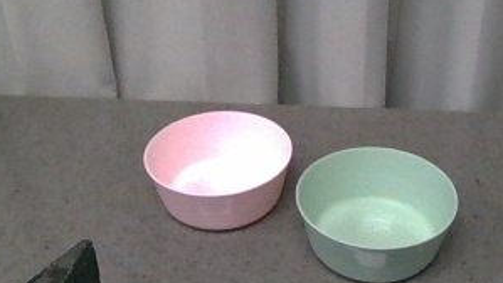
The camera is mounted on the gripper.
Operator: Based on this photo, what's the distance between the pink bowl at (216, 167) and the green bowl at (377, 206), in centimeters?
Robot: Roughly 15.1 centimeters in a straight line.
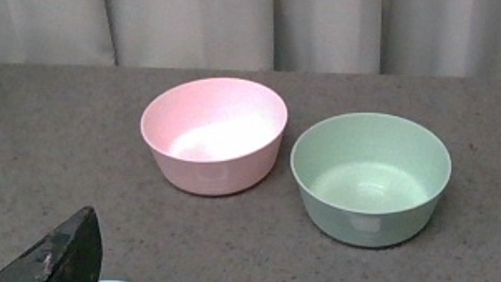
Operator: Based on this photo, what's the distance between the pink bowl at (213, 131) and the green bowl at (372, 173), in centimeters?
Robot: Roughly 15.2 centimeters in a straight line.
